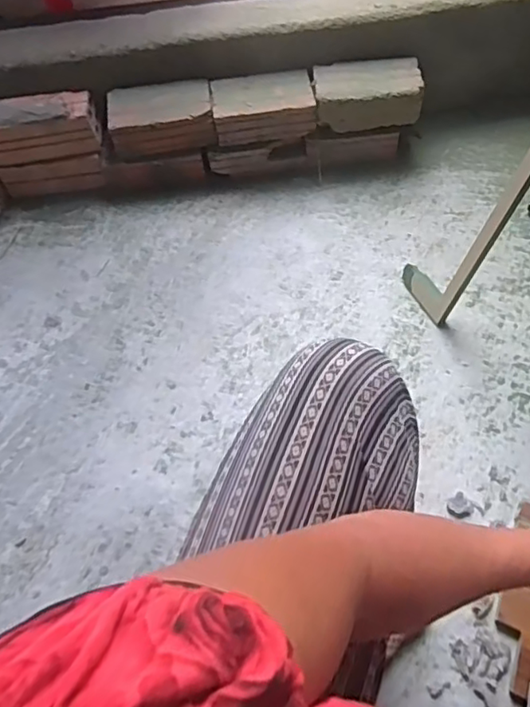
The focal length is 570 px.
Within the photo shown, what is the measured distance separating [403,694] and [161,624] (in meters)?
0.57

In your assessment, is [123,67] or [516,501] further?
[123,67]

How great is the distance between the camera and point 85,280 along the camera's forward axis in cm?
96.9

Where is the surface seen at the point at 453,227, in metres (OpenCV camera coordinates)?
(0.320, -0.215, 0.920)

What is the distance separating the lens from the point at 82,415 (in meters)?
0.88

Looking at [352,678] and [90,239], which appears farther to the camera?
[90,239]

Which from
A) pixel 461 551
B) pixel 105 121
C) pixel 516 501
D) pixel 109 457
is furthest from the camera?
pixel 105 121

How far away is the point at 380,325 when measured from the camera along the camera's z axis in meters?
0.87

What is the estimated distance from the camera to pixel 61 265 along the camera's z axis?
3.227 ft

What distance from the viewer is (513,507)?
29.47 inches

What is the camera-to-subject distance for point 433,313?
85.4cm

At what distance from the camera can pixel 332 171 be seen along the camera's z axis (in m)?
1.00

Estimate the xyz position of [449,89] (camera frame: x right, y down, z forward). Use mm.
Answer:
(342, -492, 957)

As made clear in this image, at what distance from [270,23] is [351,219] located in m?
0.36

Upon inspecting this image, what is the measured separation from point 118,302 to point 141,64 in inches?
15.51

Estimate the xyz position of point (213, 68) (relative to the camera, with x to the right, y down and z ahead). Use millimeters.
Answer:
(-90, -486, 910)

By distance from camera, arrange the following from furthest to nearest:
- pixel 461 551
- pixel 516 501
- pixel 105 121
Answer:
pixel 105 121
pixel 516 501
pixel 461 551

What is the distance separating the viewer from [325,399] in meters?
0.46

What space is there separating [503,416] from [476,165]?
45.7 centimetres

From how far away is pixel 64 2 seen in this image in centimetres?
103.1

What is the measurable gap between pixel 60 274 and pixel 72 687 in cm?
85.3

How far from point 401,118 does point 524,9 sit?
0.949 ft
